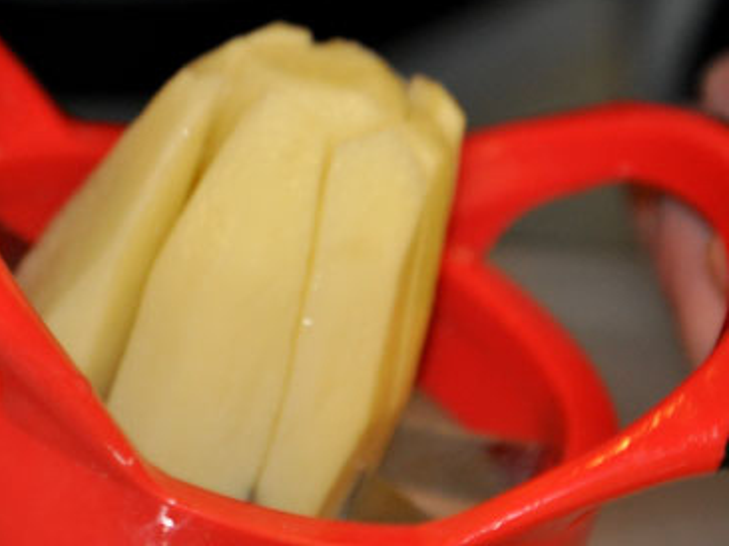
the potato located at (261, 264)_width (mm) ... 63
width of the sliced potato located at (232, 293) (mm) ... 25
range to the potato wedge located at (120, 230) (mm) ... 331
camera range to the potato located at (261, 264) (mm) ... 332
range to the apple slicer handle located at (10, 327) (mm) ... 298
